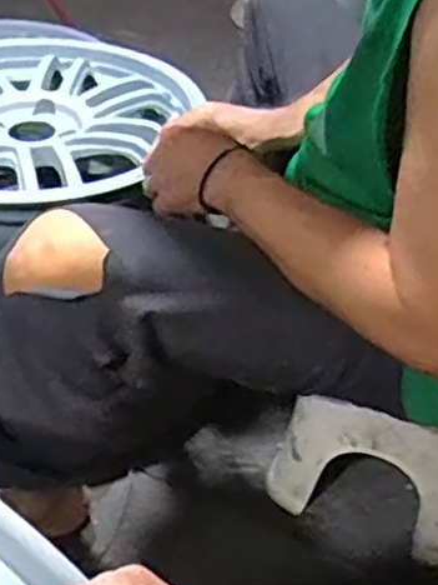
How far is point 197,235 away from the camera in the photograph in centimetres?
75.7

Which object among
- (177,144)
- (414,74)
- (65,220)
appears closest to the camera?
(414,74)

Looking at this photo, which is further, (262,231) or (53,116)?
(53,116)

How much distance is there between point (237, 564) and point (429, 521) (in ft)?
0.714

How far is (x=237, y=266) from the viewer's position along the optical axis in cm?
74.4

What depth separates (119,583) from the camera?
0.324 metres

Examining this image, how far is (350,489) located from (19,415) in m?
0.440

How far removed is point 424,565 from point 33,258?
60.1 centimetres

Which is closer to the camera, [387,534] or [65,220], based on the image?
[65,220]

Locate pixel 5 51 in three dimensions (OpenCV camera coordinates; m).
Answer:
(-0.281, -0.316, 1.064)

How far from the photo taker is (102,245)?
576 mm

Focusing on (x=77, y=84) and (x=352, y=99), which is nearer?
(x=352, y=99)

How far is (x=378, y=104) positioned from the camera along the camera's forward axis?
1.884 ft

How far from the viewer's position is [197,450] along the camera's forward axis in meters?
1.038

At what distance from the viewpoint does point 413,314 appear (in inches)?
22.59

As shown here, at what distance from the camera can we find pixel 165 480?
97.6 centimetres

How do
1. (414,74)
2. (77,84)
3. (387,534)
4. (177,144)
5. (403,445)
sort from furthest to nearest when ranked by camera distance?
1. (77,84)
2. (387,534)
3. (403,445)
4. (177,144)
5. (414,74)

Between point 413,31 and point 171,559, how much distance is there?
25.31 inches

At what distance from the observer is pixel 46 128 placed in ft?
3.195

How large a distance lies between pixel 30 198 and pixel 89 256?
26.5cm

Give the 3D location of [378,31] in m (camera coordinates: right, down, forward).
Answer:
(0.110, -0.179, 0.563)

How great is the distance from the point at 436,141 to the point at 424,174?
23mm

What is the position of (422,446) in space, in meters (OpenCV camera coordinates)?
(0.210, 0.159, 0.847)
